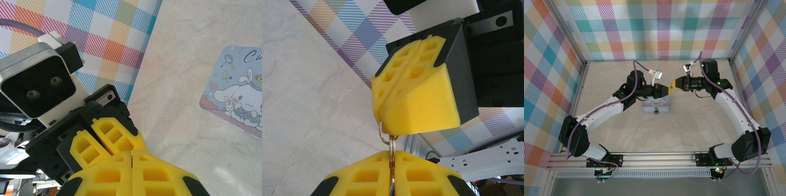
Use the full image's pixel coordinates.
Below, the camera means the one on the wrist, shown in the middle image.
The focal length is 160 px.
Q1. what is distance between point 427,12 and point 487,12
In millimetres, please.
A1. I'd say 41 millimetres.

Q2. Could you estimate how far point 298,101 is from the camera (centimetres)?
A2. 39.1 centimetres.

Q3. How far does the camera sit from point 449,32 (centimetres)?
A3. Point 449,32 sits about 9.5 centimetres away.

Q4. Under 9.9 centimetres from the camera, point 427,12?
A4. no

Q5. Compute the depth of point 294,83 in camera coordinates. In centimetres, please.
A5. 41.1 centimetres.

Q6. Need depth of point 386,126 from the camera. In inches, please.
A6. It's roughly 3.0 inches from the lens.

